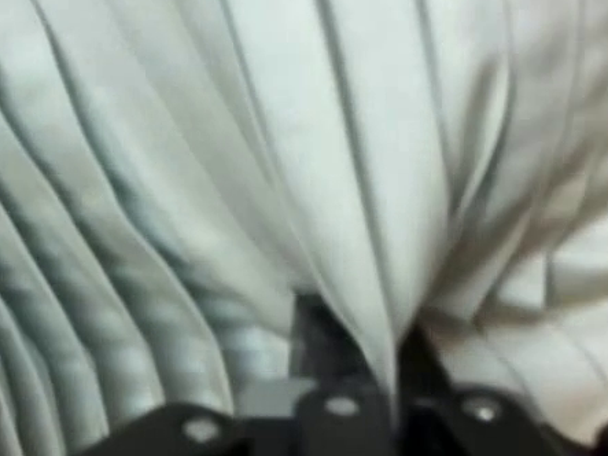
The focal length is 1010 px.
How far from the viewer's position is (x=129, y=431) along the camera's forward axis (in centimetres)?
11.8

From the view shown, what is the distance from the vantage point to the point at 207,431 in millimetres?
119

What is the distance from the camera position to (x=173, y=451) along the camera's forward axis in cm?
11.4

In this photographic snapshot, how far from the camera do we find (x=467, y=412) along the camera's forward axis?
131mm
